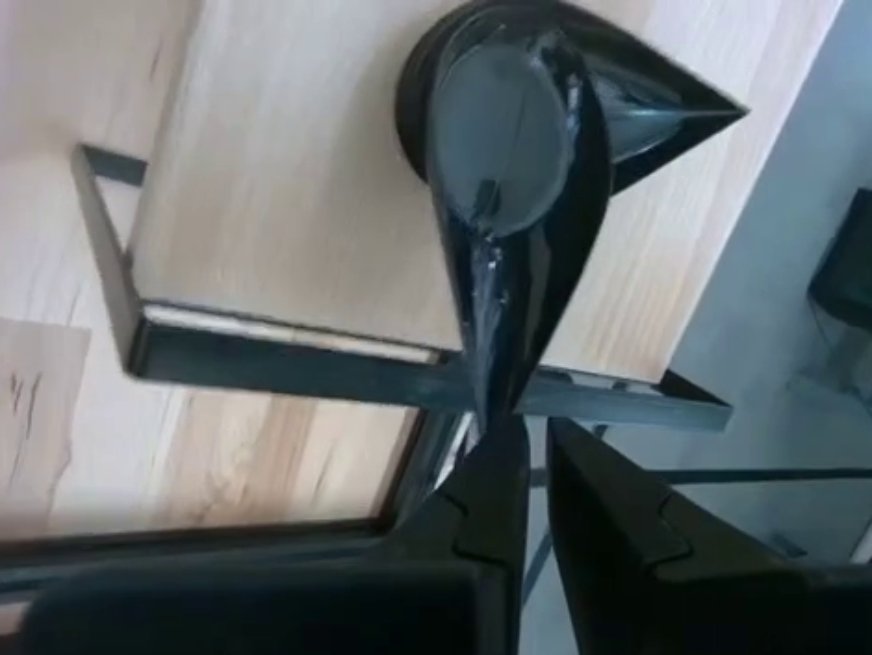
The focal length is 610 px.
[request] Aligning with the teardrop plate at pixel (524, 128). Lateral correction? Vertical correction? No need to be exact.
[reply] 0.00 m left; 0.05 m up
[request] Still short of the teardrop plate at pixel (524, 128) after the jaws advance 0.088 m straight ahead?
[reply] no
